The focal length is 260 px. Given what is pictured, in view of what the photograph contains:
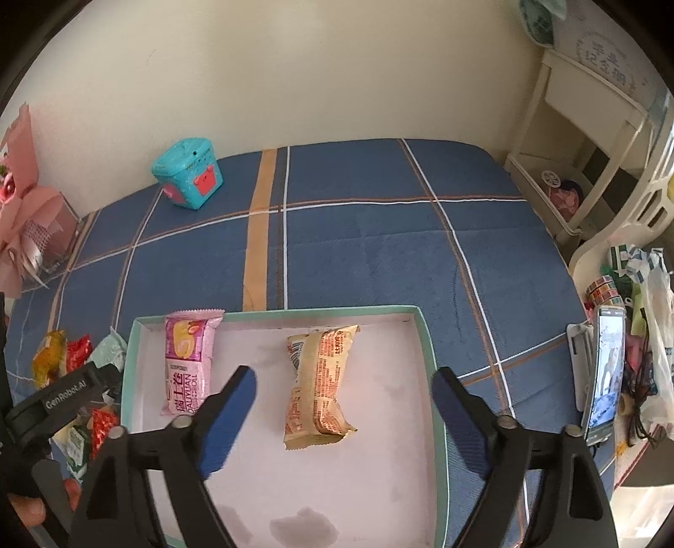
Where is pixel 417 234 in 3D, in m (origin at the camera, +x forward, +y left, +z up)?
(0.291, -0.090, 0.074)

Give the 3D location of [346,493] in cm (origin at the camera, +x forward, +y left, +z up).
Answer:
(17.2, -0.4, -16.5)

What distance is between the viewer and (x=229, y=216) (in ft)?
1.01

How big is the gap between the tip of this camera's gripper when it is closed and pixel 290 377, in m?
0.11

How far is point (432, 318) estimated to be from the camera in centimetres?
24.6

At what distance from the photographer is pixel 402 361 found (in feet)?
0.74

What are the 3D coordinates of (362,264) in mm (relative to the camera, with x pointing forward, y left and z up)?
(272, -22, 35)

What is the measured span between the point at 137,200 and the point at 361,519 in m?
0.58

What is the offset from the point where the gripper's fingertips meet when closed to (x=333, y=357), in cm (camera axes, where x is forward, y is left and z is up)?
(5.7, 0.7, -0.8)

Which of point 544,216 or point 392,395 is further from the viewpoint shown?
point 544,216

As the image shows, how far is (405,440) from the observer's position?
193 millimetres

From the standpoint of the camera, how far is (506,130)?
0.38 meters

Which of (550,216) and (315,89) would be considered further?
(550,216)

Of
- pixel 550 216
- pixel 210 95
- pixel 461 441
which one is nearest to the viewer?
pixel 461 441

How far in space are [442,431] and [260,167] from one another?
16.37 inches

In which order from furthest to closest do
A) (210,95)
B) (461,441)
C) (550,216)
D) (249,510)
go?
(550,216), (210,95), (249,510), (461,441)

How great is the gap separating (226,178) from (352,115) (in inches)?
9.11

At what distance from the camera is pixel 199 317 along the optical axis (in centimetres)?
20.7

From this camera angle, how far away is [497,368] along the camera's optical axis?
220 millimetres

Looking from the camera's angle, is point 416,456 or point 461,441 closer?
point 461,441

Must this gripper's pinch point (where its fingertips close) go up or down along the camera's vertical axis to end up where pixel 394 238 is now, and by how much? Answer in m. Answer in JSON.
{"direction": "up", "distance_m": 0.103}

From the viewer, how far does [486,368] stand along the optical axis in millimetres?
221

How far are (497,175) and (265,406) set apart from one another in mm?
491

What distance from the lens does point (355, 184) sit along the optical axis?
1.088 feet

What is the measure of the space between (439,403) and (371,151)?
39.9 cm

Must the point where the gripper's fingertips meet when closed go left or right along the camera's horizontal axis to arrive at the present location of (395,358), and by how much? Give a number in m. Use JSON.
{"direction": "right", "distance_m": 0.048}

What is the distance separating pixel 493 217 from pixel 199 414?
390 mm
